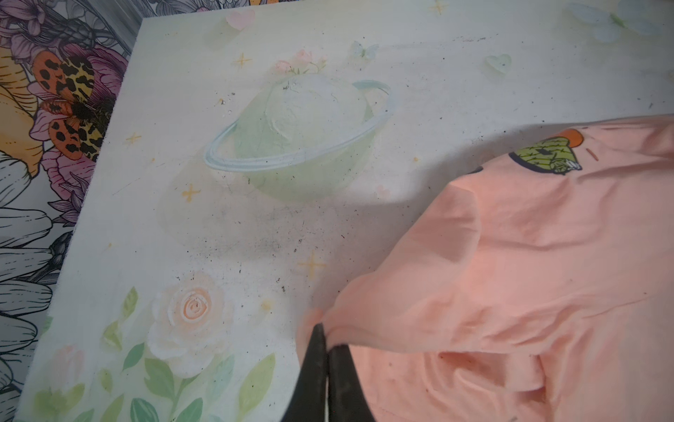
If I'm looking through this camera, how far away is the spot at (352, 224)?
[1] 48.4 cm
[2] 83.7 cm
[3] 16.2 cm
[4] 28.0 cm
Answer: [4] 28.0 cm
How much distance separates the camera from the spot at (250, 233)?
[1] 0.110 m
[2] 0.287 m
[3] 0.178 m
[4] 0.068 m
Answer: [2] 0.287 m
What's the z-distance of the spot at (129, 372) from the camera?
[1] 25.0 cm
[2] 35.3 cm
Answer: [1] 25.0 cm
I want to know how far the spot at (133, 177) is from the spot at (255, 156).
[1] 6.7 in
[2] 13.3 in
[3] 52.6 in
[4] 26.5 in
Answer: [1] 6.7 in
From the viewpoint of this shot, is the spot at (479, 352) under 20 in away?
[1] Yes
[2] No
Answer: [1] Yes
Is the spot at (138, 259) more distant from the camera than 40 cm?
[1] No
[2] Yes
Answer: [1] No
